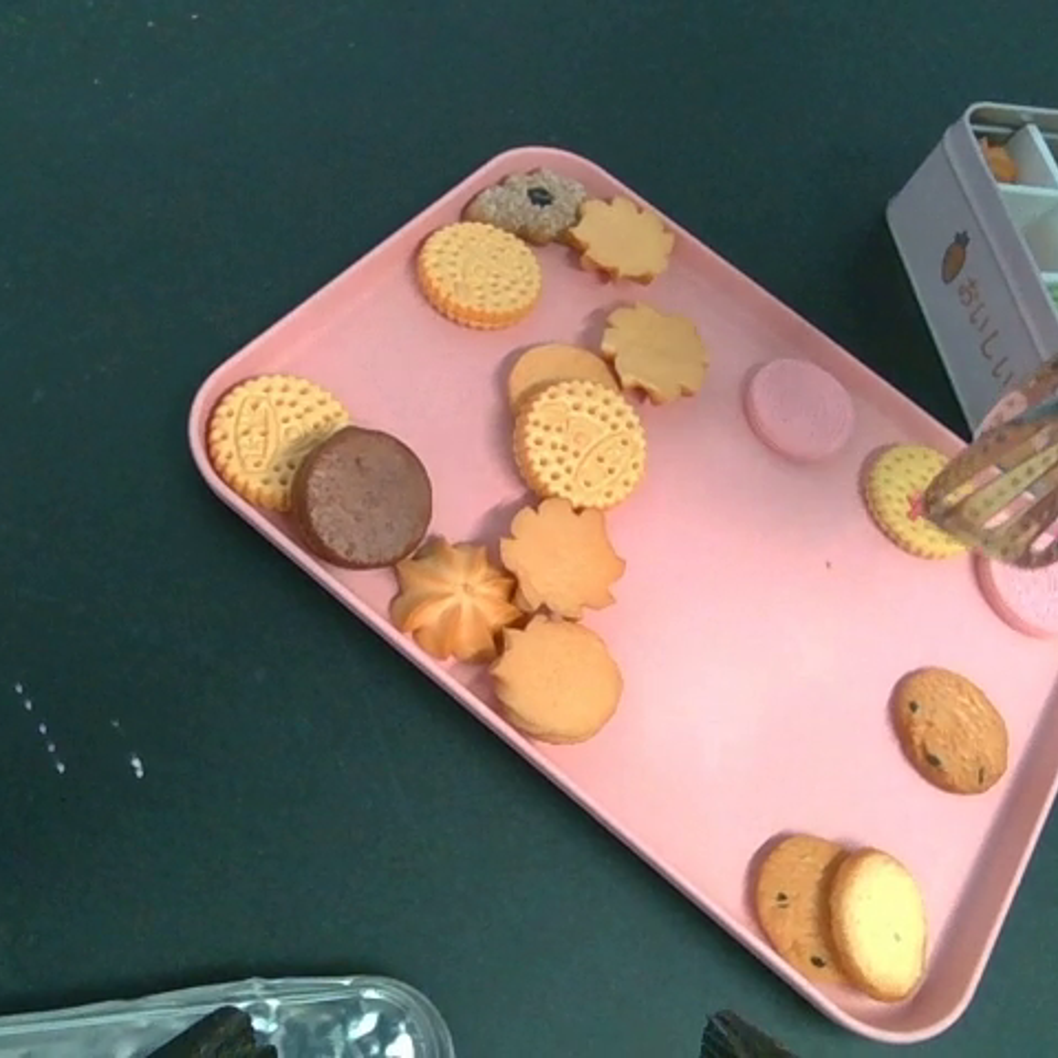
* **the dark brown cookie at (364, 486) or the pale pink cookie at (799, 408) farther away:** The pale pink cookie.
* **the orange cookie at (558, 556) depth from viewpoint:** 12 inches.
* **sensor-to-pink tray at (772, 618) distance:** 13 inches.
